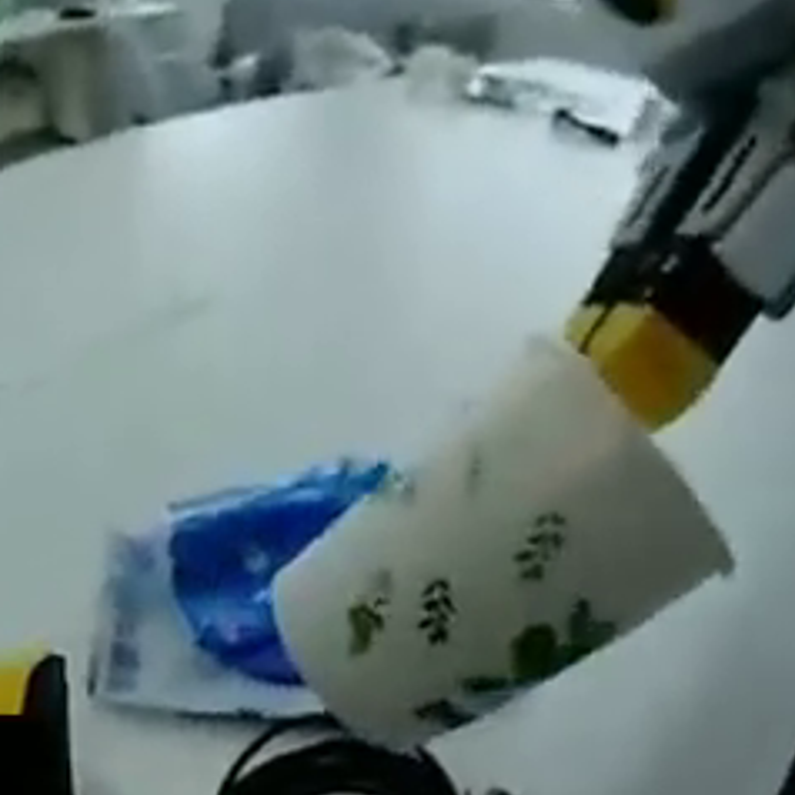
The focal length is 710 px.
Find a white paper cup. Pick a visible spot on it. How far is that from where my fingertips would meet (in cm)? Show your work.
Where the fingertips would meet: at (433, 635), depth: about 12.4 cm
White paper cup: at (546, 532), depth: about 12.3 cm
Forward = object depth - fingertip depth = 12.3 - 12.4 = -0.1 cm
Right of the fingertips: about 2.0 cm
Down from the fingertips: about -2.0 cm
Total distance = sqrt(forward^2 + right^2 + down^2) = sqrt((-0.1)^2 + 2.0^2 + (-2.0)^2) = 2.8 cm
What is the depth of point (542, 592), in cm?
12.3
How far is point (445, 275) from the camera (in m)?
0.705
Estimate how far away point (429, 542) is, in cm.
13.2
